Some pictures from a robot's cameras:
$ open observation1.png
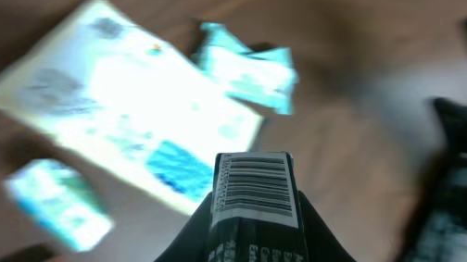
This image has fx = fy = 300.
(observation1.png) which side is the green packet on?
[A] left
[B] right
[A] left

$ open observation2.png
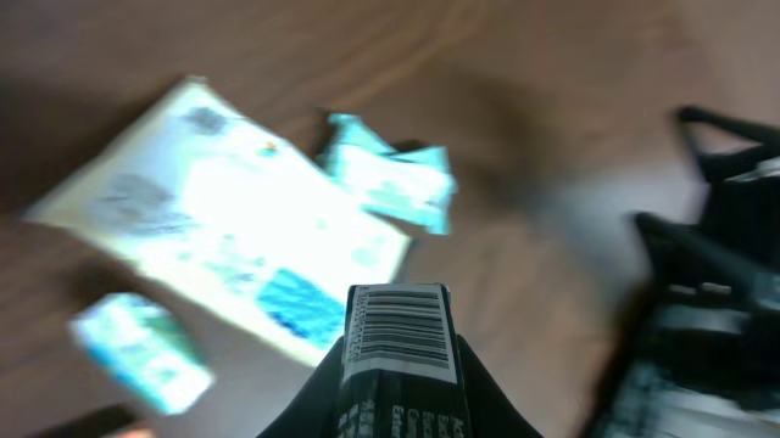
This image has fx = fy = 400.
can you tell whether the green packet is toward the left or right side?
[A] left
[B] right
[A] left

